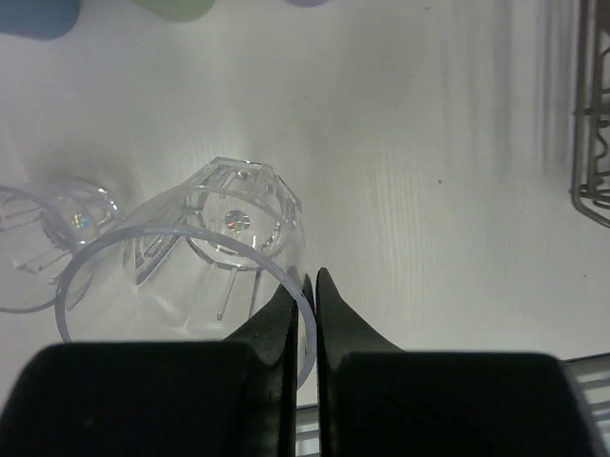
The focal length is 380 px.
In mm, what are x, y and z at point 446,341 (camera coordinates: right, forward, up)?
(135, 367, -110)

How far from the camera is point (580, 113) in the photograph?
0.32 metres

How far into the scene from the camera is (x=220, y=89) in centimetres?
29.4

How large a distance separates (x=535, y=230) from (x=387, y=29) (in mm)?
223

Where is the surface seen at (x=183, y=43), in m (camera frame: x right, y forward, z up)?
(-0.097, 0.284, 0.143)

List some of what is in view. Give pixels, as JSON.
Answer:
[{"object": "clear glass", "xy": [204, 243]}]

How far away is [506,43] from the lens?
298 mm

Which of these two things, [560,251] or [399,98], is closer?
[399,98]

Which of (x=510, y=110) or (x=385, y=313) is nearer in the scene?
(x=510, y=110)

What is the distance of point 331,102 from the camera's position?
0.30 meters

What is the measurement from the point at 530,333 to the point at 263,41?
369mm

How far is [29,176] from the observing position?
30.2 cm

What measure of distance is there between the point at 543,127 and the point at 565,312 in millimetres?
186

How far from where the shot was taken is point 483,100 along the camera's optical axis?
1.013 ft

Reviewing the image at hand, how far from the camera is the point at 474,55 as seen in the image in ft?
0.98

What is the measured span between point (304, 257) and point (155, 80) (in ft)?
0.62

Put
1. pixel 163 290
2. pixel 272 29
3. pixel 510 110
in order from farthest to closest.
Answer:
pixel 510 110 → pixel 272 29 → pixel 163 290

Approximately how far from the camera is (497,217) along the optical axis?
33.6 centimetres
